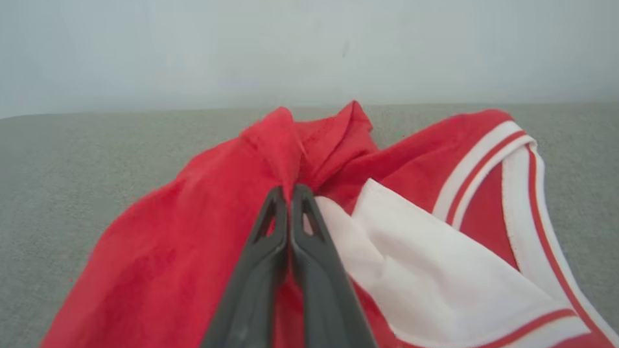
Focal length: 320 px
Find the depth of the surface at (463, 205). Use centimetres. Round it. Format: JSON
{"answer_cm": 18}
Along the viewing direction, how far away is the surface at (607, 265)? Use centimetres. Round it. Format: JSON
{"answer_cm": 16}
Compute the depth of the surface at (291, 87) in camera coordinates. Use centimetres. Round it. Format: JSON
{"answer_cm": 46}
